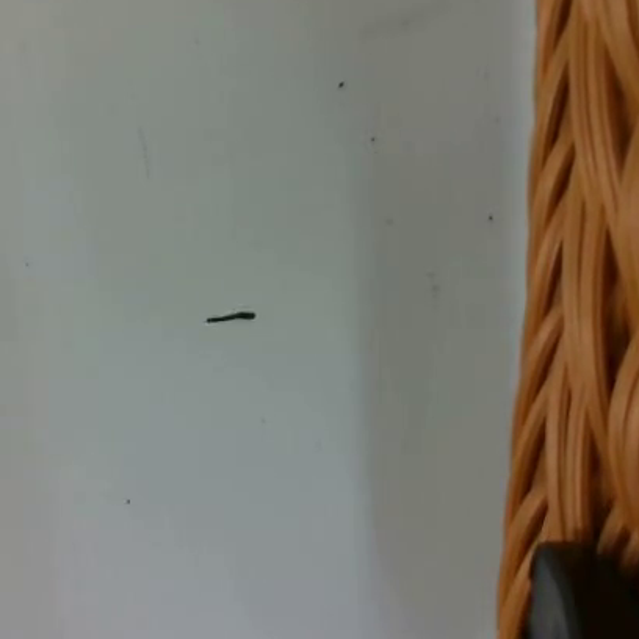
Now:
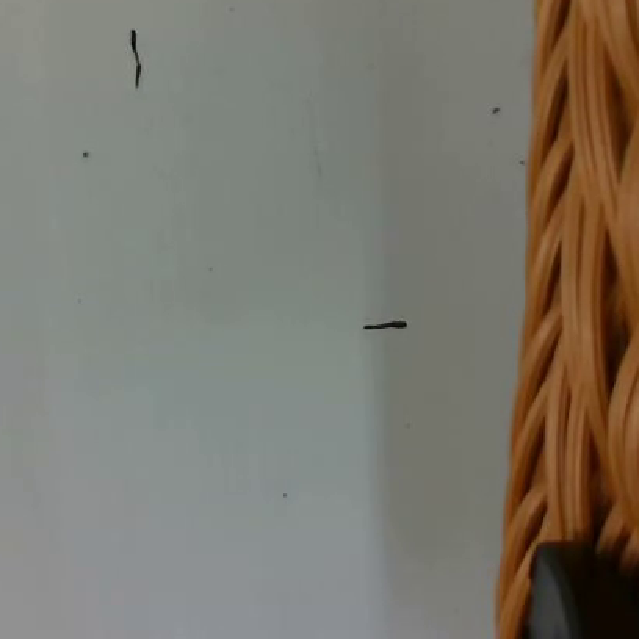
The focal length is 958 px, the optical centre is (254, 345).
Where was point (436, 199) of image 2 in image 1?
[280, 182]
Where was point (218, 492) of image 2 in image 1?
[51, 504]
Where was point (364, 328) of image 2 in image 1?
[207, 320]
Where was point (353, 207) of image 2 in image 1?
[187, 193]
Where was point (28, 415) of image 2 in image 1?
out of view
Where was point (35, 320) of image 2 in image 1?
out of view
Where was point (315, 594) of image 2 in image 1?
[168, 604]
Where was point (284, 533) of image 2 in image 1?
[129, 542]
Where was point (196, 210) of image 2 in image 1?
[6, 202]
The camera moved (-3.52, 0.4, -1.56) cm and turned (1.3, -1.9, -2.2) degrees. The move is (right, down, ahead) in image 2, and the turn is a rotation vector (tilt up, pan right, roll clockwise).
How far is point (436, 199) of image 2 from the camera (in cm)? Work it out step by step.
Same point in image 1: (280, 182)
Lens distortion: small
With the camera's turn undone = (280, 182) rotated by (-1.3, 1.9, 2.2) degrees = (317, 206)
Shift in x = 317 - 436 = -119 px
Pixels from centre = 317 - 254 = 63 px
Depth = (focal length * move right - pixels from centre * move ahead) / shift = (958 * (-3.52) - 63 * (-1.56)) / (-119) = (-3372.16 - (-98.28)) / (-119) = -3273.88 / (-119) = 27.5 cm
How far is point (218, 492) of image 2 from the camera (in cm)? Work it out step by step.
Same point in image 1: (51, 504)
Lens distortion: small
With the camera's turn undone = (51, 504) rotated by (-1.3, 1.9, 2.2) degrees = (77, 518)
Shift in x = 77 - 218 = -141 px
Pixels from centre = 77 - 254 = -177 px
Depth = (focal length * move right - pixels from centre * move ahead) / shift = (958 * (-3.52) - (-177) * (-1.56)) / (-141) = (-3372.16 - 276.12) / (-141) = -3648.28 / (-141) = 25.9 cm
